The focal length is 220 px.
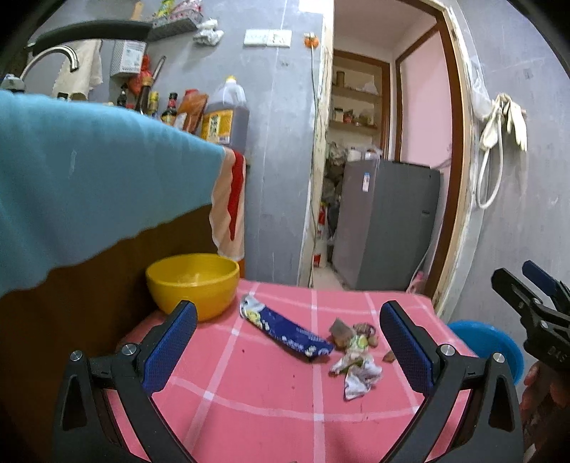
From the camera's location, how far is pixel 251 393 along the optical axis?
16.5 centimetres

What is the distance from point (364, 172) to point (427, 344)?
117.3 cm

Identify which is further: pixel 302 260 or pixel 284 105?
pixel 302 260

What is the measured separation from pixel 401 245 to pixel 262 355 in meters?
1.119

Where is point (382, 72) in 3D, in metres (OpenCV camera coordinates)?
(0.913, -1.584, 1.466)

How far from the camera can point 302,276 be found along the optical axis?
77.3 centimetres

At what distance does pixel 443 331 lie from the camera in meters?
0.245

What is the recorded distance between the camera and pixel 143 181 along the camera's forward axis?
0.157 metres

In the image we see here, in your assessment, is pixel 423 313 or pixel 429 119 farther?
pixel 429 119

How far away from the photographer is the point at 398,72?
4.405 ft

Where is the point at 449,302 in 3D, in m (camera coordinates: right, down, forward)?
(0.785, 0.303, 0.809)

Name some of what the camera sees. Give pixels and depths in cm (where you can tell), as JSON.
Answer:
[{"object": "blue cloth", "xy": [89, 185]}, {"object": "pink checked tablecloth", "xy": [249, 399], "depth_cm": 15.9}, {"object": "yellow bowl", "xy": [192, 281]}, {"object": "blue snack wrapper", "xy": [285, 329], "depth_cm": 25.2}]

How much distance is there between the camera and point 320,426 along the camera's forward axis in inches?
5.28

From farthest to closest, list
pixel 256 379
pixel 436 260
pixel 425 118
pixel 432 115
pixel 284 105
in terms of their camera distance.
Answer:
pixel 425 118 → pixel 432 115 → pixel 436 260 → pixel 284 105 → pixel 256 379

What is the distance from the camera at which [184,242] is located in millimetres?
328

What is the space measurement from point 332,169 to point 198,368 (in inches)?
61.62

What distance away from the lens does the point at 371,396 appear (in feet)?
0.546

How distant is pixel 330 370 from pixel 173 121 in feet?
2.329
